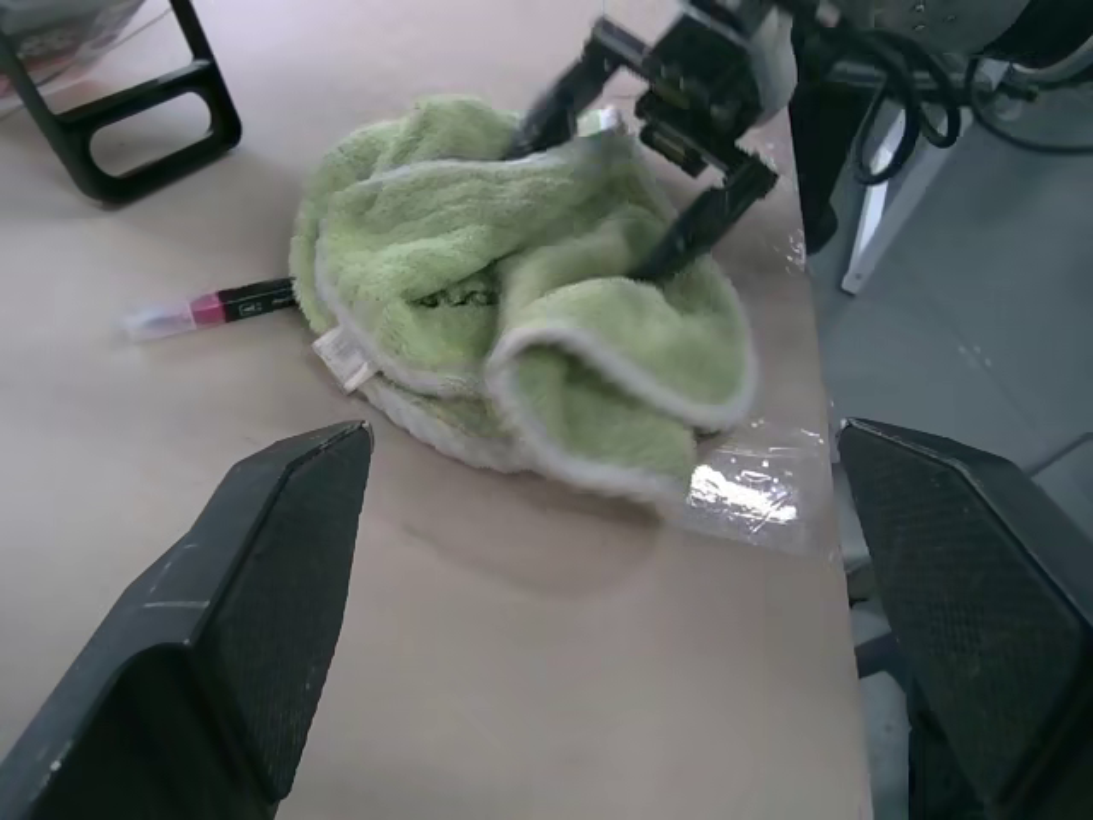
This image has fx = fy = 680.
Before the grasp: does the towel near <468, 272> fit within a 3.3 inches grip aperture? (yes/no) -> No.
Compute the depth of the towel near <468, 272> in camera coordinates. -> About 25 centimeters.
